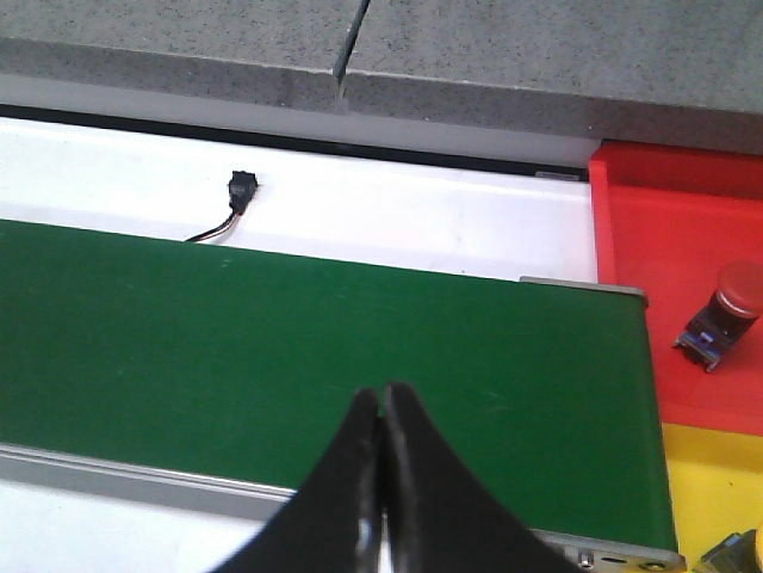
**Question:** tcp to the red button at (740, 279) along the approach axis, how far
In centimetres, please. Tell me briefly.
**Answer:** Roughly 24.0 centimetres.

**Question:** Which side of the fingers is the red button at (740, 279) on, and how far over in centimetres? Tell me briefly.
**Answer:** For the red button at (740, 279): 21.6 centimetres right.

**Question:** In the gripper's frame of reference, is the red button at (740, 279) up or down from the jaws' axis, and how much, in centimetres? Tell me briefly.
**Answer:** The gripper should go 6.0 centimetres down.

